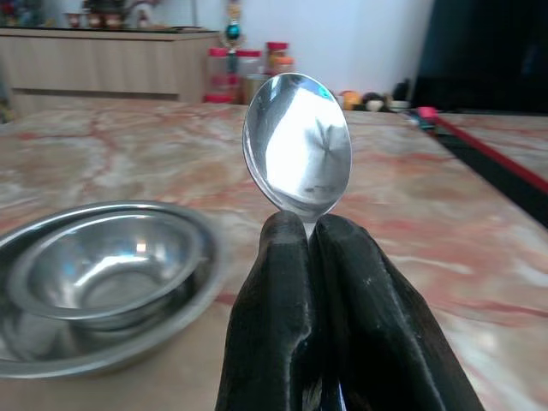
- depth to the surface at (223, 56): 109.1 cm
- the surface at (529, 398) depth estimate: 18.8 cm
- depth reading for the surface at (10, 376): 14.5 cm
- distance camera to the surface at (59, 71): 91.9 cm
- depth excess of the surface at (384, 201) over the surface at (146, 218): 15.1 cm
- depth of the surface at (26, 163): 46.1 cm
